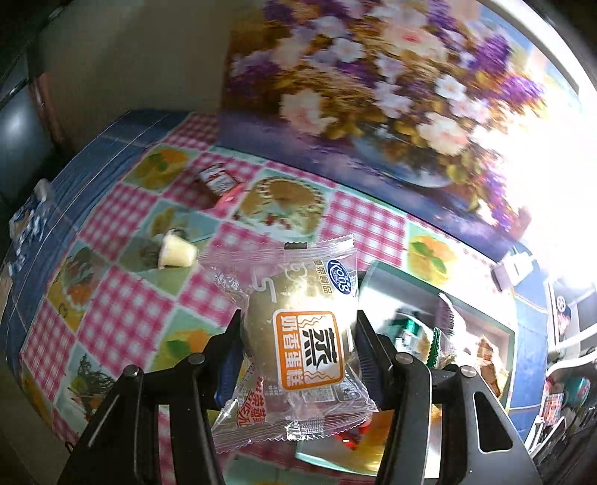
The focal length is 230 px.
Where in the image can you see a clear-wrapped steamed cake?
(298, 332)

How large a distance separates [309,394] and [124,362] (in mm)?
242

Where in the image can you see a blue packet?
(29, 224)

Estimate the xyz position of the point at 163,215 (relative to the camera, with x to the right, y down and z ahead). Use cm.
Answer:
(-19.3, -5.9, 28.6)

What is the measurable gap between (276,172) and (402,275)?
24.2 cm

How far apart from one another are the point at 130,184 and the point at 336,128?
355mm

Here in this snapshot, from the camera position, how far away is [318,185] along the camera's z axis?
343mm

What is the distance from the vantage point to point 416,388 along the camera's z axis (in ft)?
0.187

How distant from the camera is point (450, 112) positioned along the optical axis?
0.213m

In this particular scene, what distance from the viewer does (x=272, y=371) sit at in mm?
77

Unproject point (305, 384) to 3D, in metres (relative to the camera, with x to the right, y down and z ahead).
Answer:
(0.003, 0.048, 0.076)

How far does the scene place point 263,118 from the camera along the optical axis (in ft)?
1.024

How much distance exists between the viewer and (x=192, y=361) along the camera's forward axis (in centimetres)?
7.3

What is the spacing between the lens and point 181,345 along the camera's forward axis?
212 mm

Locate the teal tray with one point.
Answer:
[510,335]

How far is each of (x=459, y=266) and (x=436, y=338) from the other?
235 mm

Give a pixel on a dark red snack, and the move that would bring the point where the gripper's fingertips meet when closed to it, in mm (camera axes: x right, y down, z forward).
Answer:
[218, 179], offset (-110, -142, 164)

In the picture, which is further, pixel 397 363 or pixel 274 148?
pixel 274 148

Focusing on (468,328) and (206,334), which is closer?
(206,334)

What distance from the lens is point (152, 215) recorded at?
284 mm

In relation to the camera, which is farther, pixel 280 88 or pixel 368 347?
pixel 280 88

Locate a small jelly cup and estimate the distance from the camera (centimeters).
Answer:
[177, 253], 22.9 centimeters
